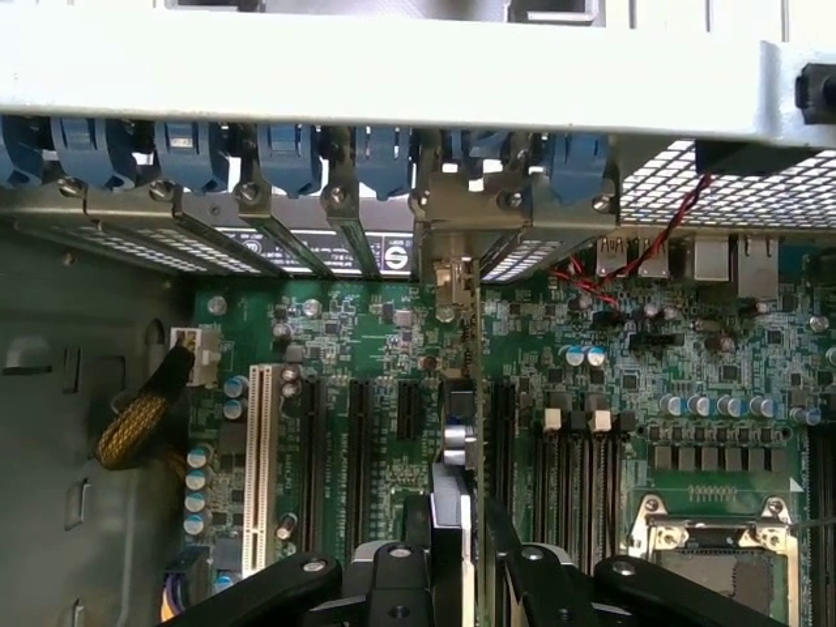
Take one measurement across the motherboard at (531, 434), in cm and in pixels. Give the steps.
Real size ≈ 27.2 cm
Edge pixels: (192, 412), (806, 452)
Apparent size = √((806 - 192)² + (452 - 412)²) = 615 px
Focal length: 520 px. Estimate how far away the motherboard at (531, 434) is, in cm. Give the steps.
Distance = focal length × real size / apparent size = 520 × 27.2 / 615 = 23.0 cm
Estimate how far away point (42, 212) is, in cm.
11.7
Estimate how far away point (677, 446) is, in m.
0.22
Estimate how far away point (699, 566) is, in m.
0.22
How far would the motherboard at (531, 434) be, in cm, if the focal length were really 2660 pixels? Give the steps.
Distance = focal length × real size / apparent size = 2660 × 27.2 / 615 = 117.6 cm
